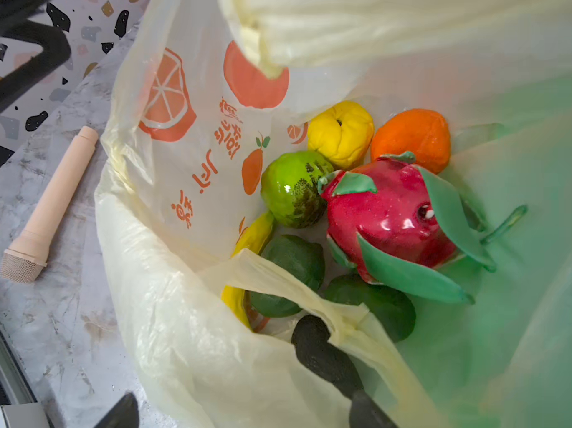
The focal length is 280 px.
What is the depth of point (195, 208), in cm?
22.7
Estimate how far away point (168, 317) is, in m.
0.14
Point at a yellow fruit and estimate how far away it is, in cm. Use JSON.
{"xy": [340, 129], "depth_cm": 28.4}
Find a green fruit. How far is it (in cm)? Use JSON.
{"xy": [290, 176], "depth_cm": 26.4}
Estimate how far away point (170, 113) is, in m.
0.19
